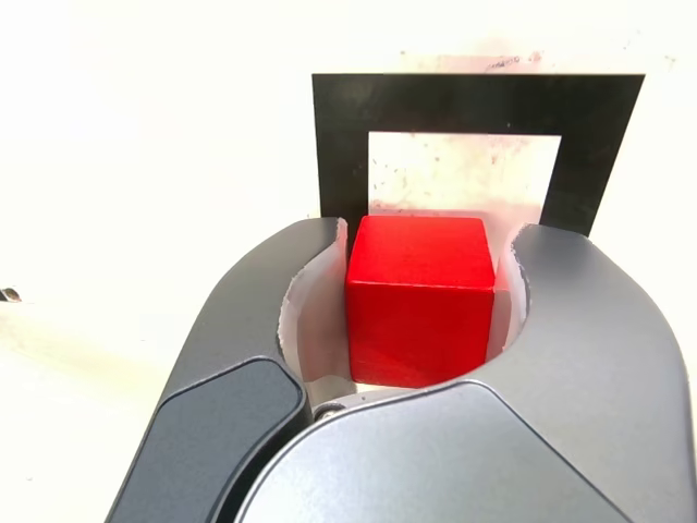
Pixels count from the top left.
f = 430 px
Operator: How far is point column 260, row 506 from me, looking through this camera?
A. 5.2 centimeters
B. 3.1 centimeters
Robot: A. 5.2 centimeters
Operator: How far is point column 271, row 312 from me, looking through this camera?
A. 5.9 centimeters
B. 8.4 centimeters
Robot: B. 8.4 centimeters
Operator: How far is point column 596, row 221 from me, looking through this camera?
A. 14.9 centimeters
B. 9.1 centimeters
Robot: A. 14.9 centimeters
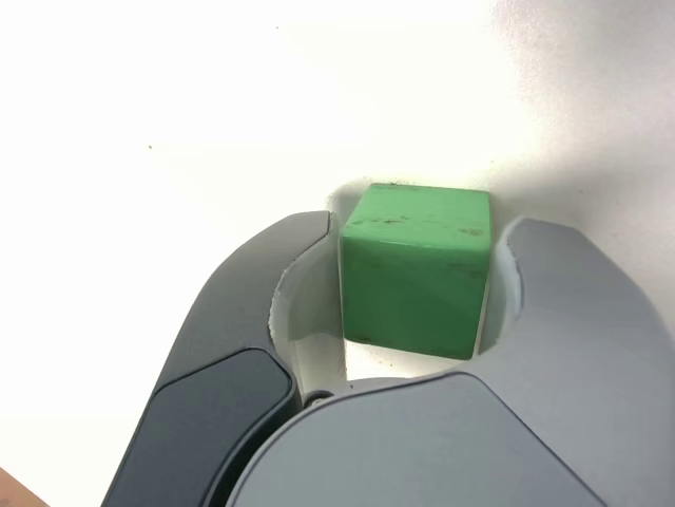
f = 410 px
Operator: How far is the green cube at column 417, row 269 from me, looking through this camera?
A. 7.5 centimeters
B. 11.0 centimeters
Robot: B. 11.0 centimeters
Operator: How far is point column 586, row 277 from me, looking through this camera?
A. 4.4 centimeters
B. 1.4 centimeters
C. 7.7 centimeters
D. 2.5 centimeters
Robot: C. 7.7 centimeters
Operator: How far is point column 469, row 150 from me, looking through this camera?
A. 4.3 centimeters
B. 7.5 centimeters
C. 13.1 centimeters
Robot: C. 13.1 centimeters
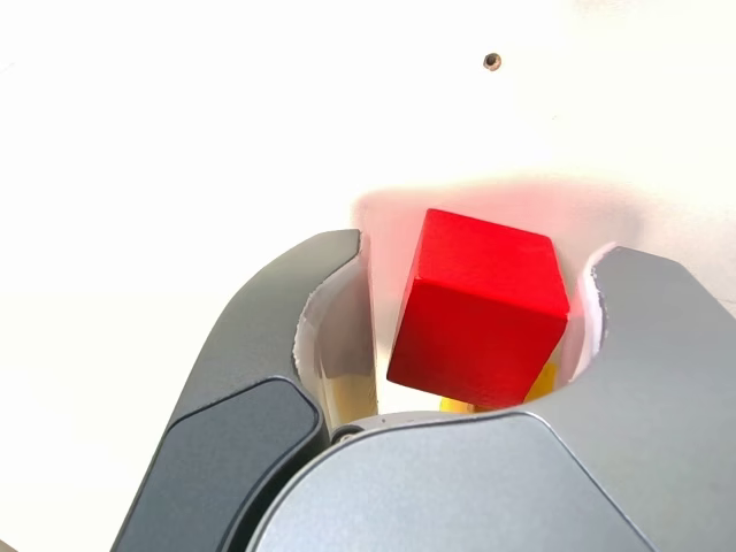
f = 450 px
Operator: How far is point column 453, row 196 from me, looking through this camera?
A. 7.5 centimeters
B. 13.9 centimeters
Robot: B. 13.9 centimeters
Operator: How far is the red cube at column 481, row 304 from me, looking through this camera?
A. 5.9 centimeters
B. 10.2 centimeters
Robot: B. 10.2 centimeters
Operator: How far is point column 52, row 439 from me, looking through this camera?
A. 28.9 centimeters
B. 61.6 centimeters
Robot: A. 28.9 centimeters
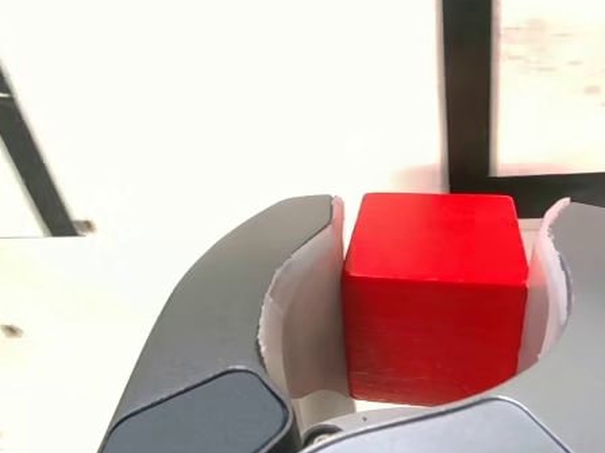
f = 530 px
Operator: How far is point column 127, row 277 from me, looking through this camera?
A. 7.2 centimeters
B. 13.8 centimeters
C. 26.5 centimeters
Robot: C. 26.5 centimeters
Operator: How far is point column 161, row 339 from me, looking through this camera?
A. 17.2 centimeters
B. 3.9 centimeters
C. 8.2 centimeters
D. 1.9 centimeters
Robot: C. 8.2 centimeters
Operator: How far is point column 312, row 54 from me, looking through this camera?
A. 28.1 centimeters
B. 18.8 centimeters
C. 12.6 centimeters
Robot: B. 18.8 centimeters
